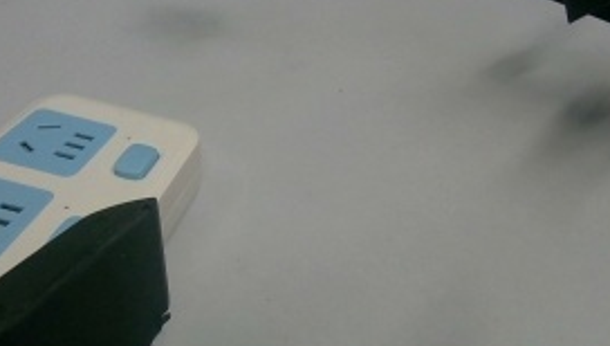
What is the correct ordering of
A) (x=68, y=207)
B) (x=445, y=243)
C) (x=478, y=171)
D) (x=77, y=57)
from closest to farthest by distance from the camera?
(x=68, y=207) → (x=445, y=243) → (x=478, y=171) → (x=77, y=57)

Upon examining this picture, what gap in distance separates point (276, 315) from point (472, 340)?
7.8 cm

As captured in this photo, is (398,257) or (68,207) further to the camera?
(398,257)

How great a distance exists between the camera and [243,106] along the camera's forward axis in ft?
0.933

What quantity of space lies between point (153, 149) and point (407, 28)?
0.269 m

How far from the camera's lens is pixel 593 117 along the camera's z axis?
1.097 ft

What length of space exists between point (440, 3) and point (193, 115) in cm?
29.2

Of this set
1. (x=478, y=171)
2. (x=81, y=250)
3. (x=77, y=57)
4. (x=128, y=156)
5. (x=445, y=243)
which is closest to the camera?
(x=81, y=250)

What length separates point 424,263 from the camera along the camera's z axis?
0.213 metres

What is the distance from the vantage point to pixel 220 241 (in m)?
0.209

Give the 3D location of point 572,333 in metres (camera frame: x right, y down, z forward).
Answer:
(0.114, 0.068, 0.194)

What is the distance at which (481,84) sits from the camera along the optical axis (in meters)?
0.347

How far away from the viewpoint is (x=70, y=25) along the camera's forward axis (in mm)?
322

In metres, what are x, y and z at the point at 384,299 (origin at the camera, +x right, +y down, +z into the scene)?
(0.033, 0.052, 0.197)

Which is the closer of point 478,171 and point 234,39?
point 478,171

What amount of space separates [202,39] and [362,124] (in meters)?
0.127

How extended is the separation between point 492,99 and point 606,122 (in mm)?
89

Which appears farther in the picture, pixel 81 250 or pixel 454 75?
pixel 454 75

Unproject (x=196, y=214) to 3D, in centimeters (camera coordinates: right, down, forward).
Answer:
(-4.7, 1.8, 21.9)

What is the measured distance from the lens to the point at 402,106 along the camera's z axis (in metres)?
0.309

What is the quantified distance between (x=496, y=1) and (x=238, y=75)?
31.5 cm

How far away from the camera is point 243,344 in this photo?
0.575ft

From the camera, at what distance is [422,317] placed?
0.630ft
